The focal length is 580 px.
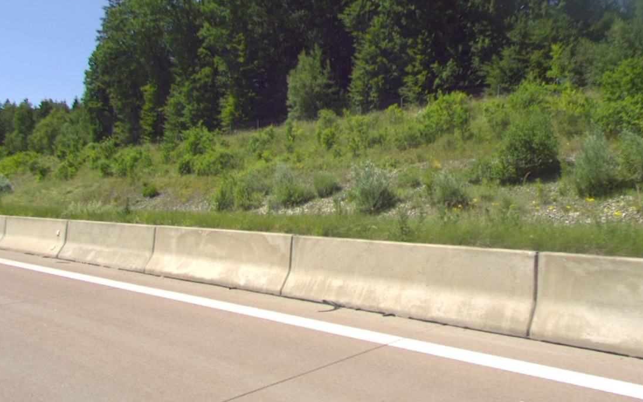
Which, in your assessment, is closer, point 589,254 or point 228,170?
point 589,254

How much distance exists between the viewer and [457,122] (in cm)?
4240

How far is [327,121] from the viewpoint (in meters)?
57.0

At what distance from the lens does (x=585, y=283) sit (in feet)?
17.7

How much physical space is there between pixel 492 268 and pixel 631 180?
26.9m

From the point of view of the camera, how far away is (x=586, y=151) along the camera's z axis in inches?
1167

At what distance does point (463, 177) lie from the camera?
37.3 metres

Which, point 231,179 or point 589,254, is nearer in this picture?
point 589,254

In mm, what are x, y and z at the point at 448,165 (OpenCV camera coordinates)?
(8884, -2425, 40454)

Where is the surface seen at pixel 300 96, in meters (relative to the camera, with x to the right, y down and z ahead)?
(-2.38, -11.90, 68.14)

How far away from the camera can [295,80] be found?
232ft

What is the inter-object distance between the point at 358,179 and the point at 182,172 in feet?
91.2

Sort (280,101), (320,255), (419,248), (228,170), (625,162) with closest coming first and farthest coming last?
1. (419,248)
2. (320,255)
3. (625,162)
4. (228,170)
5. (280,101)

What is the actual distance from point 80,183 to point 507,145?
57.2m

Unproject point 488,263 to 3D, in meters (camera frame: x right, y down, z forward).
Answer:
(1.76, 0.63, 6.13)

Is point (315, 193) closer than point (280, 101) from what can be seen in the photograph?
Yes

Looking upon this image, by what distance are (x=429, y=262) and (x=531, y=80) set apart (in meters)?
41.7

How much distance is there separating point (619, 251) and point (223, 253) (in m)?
5.64

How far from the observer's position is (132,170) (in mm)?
64406

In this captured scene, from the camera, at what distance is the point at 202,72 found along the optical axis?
7882 centimetres

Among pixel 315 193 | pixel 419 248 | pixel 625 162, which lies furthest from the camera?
pixel 315 193

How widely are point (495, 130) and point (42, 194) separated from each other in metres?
57.2

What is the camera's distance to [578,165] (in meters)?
33.8
